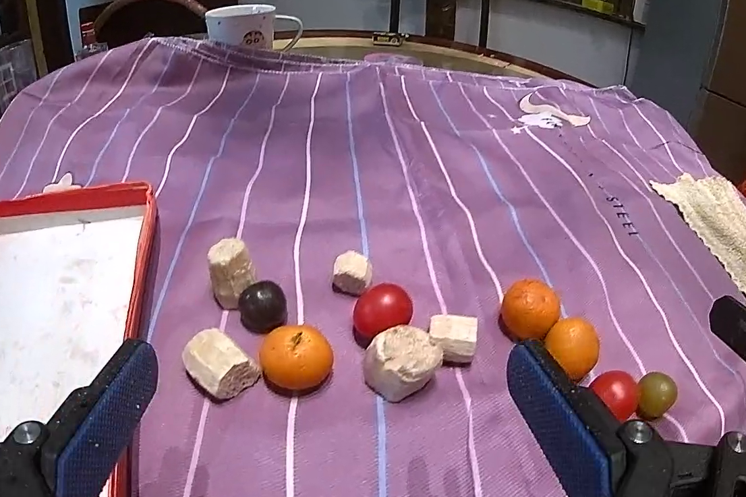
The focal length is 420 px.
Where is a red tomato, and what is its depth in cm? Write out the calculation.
Location: (386, 307)
Edge pixels: (353, 322), (409, 296)
Size in pixels = sqrt((409 - 353)^2 + (322 - 296)^2) = 62 px
True size: about 3.3 cm
Distance = focal length * true size / size in pixels = 420 * 3.3 / 62 = 22.4 cm
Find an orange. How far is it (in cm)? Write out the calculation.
Location: (295, 355)
Edge pixels: (259, 358), (332, 358)
Size in pixels = 332 - 259 = 73 px
True size: about 3.5 cm
Distance = focal length * true size / size in pixels = 420 * 3.5 / 73 = 20.1 cm
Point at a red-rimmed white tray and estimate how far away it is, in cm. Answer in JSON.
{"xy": [25, 295], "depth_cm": 23.7}
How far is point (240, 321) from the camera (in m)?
0.229
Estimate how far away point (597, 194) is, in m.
0.320
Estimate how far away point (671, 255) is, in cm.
25.8
